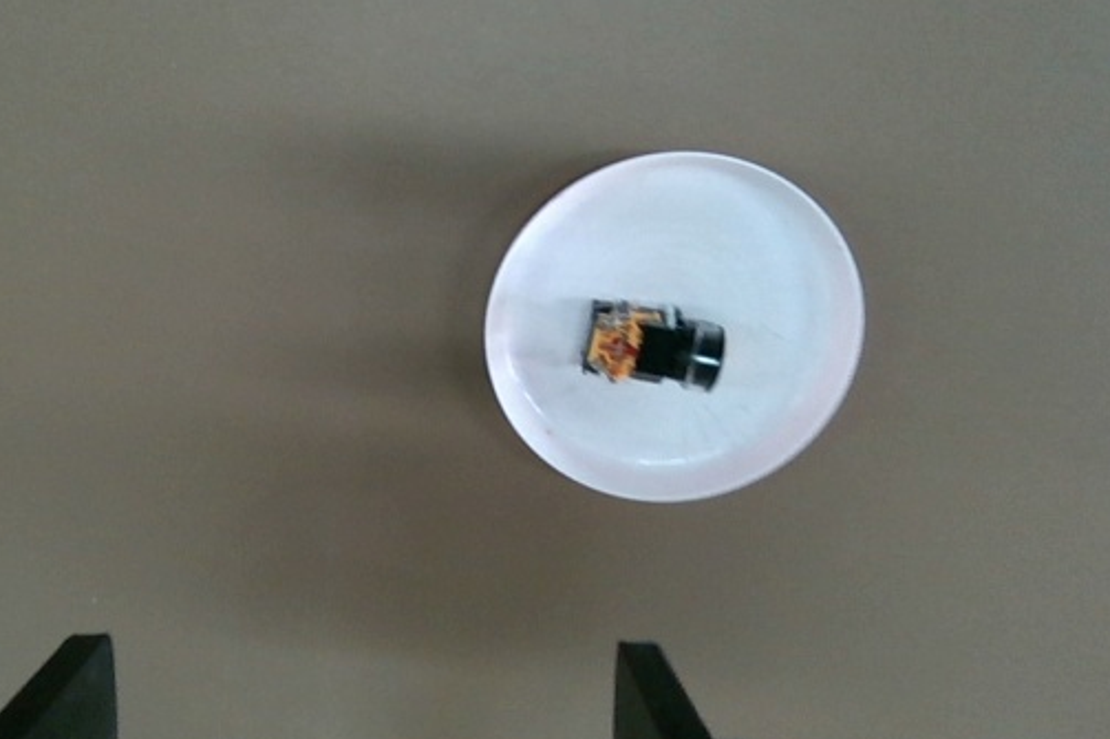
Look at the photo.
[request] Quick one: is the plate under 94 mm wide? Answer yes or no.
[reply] No.
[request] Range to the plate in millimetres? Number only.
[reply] 422
